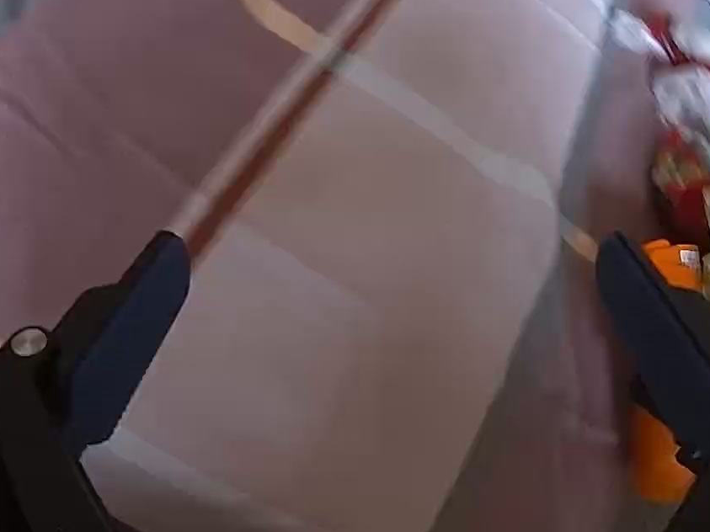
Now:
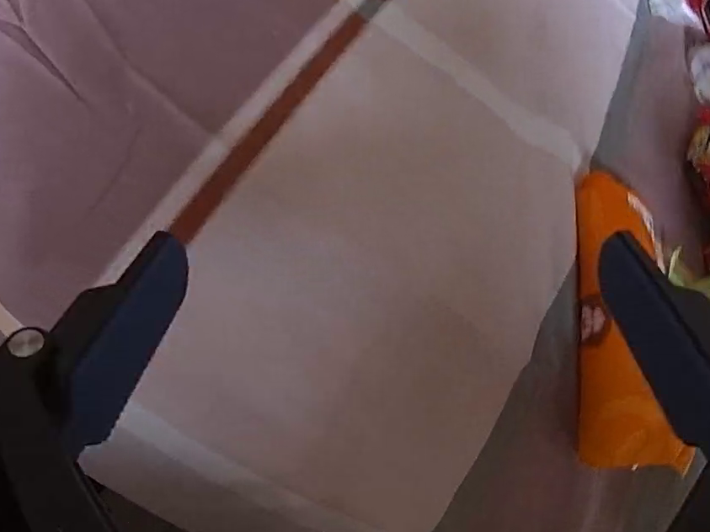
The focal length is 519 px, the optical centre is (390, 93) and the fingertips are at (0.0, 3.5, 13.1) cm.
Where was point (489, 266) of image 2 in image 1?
[461, 296]
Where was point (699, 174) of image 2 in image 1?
[666, 197]
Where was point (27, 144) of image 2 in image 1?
[23, 201]
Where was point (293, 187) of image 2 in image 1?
[272, 233]
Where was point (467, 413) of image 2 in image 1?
[447, 433]
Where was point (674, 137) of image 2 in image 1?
[639, 163]
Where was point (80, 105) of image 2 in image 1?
[69, 163]
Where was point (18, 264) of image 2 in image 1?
[19, 312]
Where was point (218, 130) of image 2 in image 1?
[199, 183]
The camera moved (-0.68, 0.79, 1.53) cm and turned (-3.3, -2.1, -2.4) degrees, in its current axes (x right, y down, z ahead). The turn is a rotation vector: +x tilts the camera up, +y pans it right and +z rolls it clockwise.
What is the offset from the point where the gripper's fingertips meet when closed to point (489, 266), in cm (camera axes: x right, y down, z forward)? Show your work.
Same point in image 1: (461, 296)
Lens distortion: too large to triangulate
Depth ≈ 21.6 cm
Right of the camera ≈ 4.4 cm
Down from the camera ≈ 7.6 cm
From the fingertips = (right, down, depth) - fingertips = (4.4, 7.6, 21.6) - (0.0, 3.5, 13.1) = (4.4, 4.1, 8.5) cm
Between the fingers? no
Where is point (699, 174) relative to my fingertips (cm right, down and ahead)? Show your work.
Same point in image 1: (666, 197)
Lens distortion: too large to triangulate
Depth ≈ 29.2 cm
Right of the camera ≈ 20.2 cm
Down from the camera ≈ 5.3 cm
From the fingertips = (right, down, depth) - fingertips = (20.2, 5.3, 29.2) - (0.0, 3.5, 13.1) = (20.2, 1.8, 16.1) cm
Between the fingers? no
